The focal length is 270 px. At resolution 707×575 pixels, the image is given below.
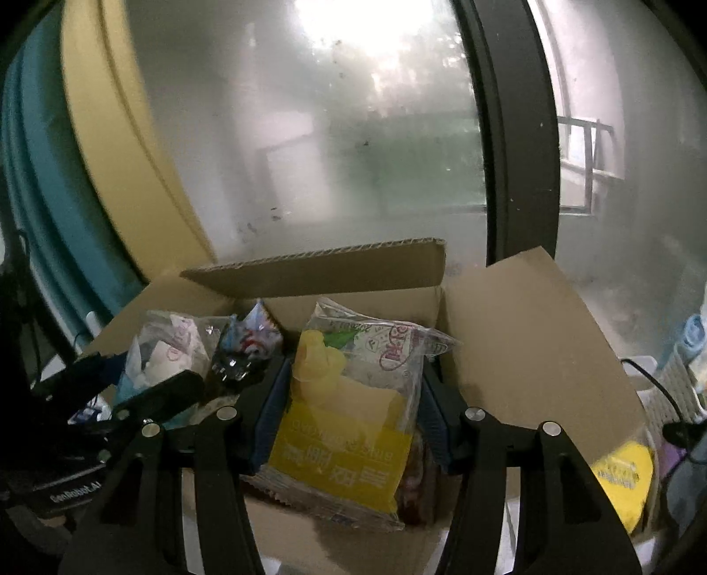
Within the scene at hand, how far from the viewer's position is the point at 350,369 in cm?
9.9

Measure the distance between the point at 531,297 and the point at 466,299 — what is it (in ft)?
0.21

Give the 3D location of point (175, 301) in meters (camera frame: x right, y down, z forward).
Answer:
(-0.224, 0.016, 0.298)

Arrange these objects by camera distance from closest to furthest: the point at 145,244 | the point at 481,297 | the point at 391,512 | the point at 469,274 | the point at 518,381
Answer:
the point at 391,512 → the point at 518,381 → the point at 481,297 → the point at 469,274 → the point at 145,244

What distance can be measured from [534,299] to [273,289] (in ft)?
0.85

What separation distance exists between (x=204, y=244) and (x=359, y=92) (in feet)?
0.84

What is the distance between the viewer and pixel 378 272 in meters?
0.24

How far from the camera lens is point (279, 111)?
0.26m

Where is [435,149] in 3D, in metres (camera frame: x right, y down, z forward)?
(0.094, -0.153, 0.259)

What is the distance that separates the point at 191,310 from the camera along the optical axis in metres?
0.30

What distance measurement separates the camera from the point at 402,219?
31.5 cm

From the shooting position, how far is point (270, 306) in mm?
341

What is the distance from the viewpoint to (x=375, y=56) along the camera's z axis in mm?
208

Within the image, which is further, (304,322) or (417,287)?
(304,322)

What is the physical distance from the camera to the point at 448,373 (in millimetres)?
200

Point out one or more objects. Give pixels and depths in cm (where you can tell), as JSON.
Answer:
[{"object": "small wrapper", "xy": [248, 350], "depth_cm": 27.2}, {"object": "yellow label", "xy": [349, 425], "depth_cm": 8.9}, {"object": "yellow-labelled packet", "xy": [623, 478]}, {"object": "box", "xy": [530, 354], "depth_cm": 14.6}]

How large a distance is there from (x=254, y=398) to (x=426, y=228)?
0.29 meters

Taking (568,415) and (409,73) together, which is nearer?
(568,415)
